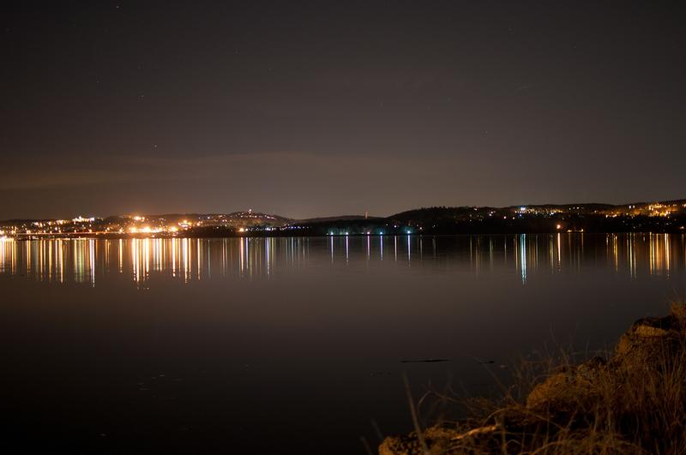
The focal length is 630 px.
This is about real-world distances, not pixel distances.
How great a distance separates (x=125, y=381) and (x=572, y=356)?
7.73m

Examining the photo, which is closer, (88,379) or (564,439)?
(564,439)

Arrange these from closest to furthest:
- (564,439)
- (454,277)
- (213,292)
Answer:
1. (564,439)
2. (213,292)
3. (454,277)

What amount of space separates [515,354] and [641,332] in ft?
13.0

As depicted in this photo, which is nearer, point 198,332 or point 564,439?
point 564,439

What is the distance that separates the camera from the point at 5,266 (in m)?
44.1

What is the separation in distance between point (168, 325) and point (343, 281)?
13826 millimetres

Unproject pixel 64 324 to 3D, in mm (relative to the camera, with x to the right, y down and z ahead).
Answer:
(-7688, 2677, 17406)

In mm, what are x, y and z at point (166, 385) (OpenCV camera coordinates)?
(-2924, 2618, 10453)

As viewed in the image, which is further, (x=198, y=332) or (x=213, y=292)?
(x=213, y=292)

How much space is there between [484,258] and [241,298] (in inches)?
1074

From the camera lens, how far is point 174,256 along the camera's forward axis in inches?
2240

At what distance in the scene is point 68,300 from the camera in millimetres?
22922

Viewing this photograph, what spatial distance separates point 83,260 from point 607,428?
173 ft

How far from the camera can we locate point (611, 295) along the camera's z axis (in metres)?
22.0

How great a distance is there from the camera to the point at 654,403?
208 inches

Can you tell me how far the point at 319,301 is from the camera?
72.7 ft

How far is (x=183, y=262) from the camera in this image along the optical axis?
46594mm

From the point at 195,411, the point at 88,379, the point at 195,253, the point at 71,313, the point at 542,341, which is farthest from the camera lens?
the point at 195,253

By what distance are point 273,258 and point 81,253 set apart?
24880mm

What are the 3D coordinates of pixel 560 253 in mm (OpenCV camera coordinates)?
(18320, 2168, 53094)

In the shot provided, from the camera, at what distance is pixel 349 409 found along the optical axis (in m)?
9.05

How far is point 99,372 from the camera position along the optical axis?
11492 millimetres
